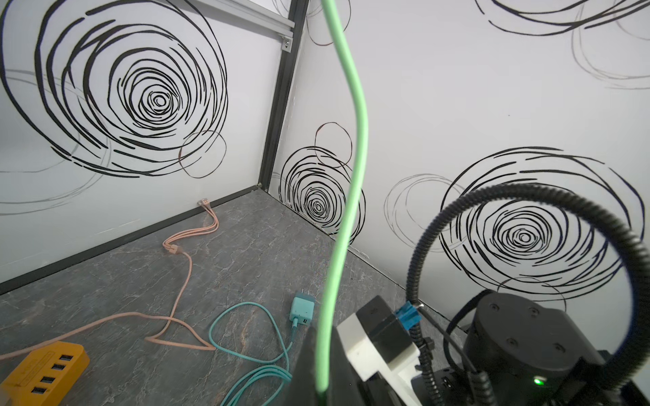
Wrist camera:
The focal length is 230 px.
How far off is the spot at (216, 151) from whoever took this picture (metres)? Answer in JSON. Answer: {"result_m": 0.581}
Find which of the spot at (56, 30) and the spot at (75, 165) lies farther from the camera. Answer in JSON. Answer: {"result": "spot at (75, 165)"}
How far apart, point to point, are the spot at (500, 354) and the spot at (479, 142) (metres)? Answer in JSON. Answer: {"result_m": 0.432}
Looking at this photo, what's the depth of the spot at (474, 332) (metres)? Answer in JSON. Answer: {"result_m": 0.173}
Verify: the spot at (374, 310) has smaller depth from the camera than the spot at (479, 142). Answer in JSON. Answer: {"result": true}
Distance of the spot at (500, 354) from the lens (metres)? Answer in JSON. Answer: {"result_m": 0.152}
